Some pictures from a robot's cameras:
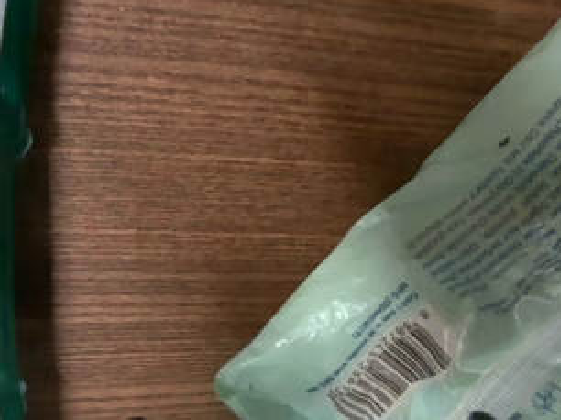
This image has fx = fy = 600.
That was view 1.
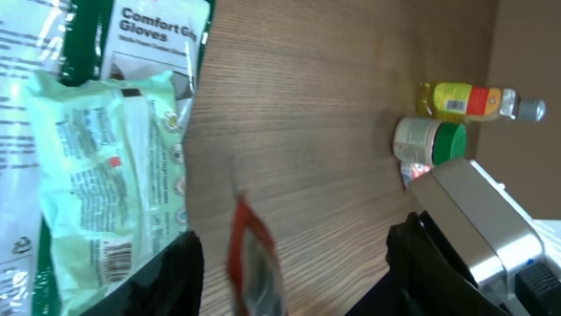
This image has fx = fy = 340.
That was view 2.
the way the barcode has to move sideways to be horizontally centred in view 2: right.
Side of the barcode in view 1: right.
